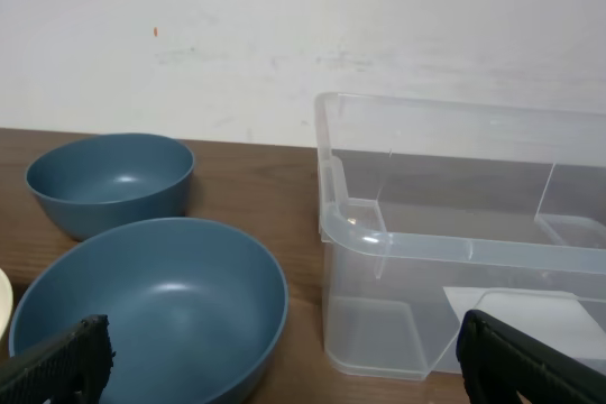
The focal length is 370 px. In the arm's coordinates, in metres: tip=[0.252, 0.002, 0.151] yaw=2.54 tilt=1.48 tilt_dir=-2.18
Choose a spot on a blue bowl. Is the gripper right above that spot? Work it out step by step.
Blue bowl: pixel (109, 181)
Going straight down, the gripper lands: below the image
Gap right in the image ≈ -0.202 m
Gap up in the image ≈ 0.344 m
Image right, in the arm's axes = (cos(yaw), sin(yaw)) = (cos(2.54), sin(2.54)) = (-0.824, 0.566)
Image up, in the arm's axes = (-sin(yaw), cos(yaw)) = (-0.566, -0.824)
Move = gap right × image right + gap up × image up = -0.202 × (-0.824, 0.566) + 0.344 × (-0.566, -0.824) = (-0.028, -0.398) m
New position = tip + move = (0.252, 0.002) + (-0.028, -0.398) = (0.224, -0.396) m
Distance to move = √((-0.028)² + (-0.398)²) = 0.399 m
Lined up (within 0.02 m)? 0.399 ≥ 0.02, so no
